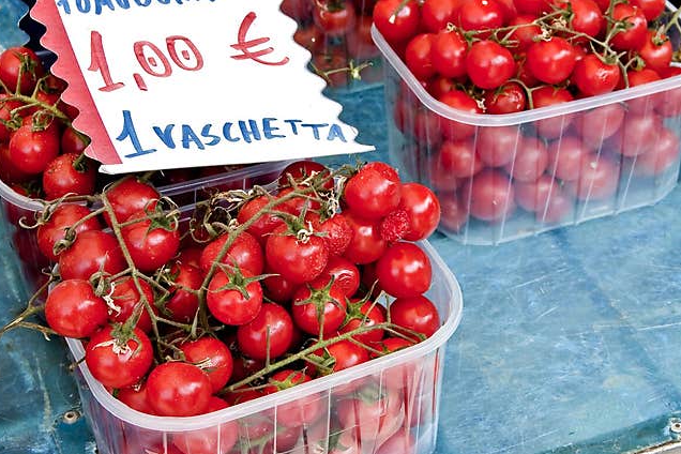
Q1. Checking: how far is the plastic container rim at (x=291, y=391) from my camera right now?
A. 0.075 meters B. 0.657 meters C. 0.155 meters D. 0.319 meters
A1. B

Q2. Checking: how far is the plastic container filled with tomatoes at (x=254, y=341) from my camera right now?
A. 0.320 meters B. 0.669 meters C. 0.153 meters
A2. B

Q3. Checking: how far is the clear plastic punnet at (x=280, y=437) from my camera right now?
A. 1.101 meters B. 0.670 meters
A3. B

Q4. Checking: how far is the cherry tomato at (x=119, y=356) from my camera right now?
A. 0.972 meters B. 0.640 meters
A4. B

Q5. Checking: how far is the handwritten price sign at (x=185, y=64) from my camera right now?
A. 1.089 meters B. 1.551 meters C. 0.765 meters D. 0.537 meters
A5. C

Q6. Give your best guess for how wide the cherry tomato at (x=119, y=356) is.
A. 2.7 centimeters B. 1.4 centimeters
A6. A

